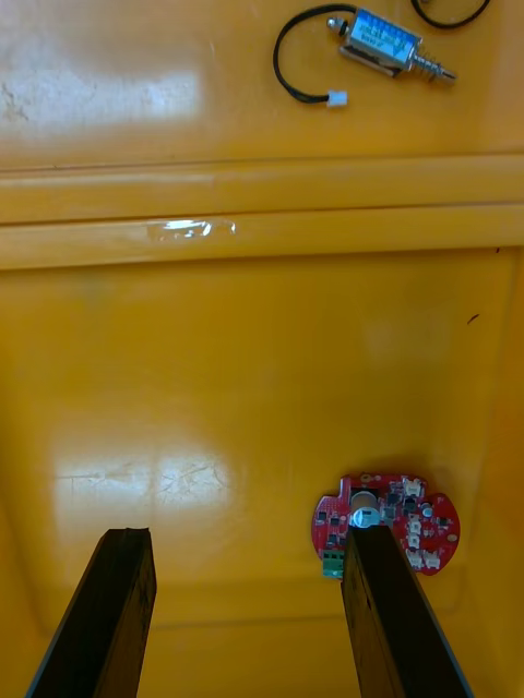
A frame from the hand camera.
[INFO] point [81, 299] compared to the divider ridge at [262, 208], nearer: the divider ridge at [262, 208]
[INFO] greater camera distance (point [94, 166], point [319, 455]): point [319, 455]
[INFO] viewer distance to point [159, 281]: 221 mm
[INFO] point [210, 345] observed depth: 233 mm
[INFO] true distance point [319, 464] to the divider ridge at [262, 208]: 170 mm
